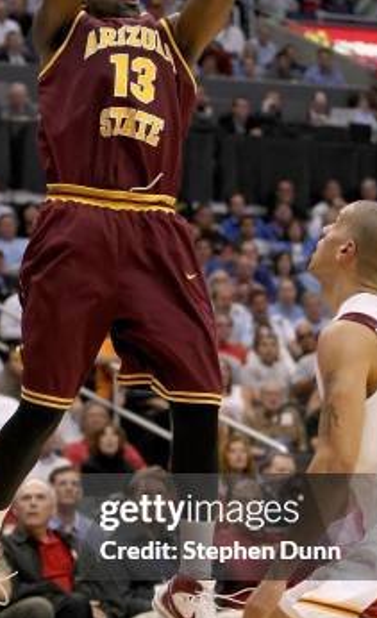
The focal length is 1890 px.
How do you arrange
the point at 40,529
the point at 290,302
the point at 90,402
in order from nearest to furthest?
the point at 40,529 < the point at 90,402 < the point at 290,302

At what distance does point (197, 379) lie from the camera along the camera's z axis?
19.3 feet

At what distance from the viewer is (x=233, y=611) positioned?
10.4 metres

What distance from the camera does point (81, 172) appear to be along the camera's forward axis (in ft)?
19.3

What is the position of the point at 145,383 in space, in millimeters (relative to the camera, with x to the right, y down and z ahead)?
(-137, 237, 6028)

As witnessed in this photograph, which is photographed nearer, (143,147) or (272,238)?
(143,147)

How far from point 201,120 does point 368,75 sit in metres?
6.28

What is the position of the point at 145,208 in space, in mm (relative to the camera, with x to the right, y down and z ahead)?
(-134, -315, 5914)

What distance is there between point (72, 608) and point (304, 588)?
4.62m

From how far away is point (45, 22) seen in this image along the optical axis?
5875 millimetres

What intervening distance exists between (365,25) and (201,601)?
22.0 meters

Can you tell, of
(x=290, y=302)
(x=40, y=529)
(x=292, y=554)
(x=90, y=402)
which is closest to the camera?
(x=292, y=554)

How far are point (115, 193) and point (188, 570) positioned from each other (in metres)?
1.25

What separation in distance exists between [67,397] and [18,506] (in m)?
4.50

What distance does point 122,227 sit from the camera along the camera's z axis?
5850 mm

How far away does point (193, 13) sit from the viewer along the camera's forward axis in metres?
5.99

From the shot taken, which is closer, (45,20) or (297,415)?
(45,20)

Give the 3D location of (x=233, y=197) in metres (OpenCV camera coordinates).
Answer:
(0.43, -1.08, 18.35)

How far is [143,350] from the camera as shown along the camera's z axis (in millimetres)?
5917

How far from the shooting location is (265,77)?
23.2 meters

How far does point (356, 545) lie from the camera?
5623 mm

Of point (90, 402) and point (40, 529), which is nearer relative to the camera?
point (40, 529)

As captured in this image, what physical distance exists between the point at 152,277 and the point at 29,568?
15.6 ft
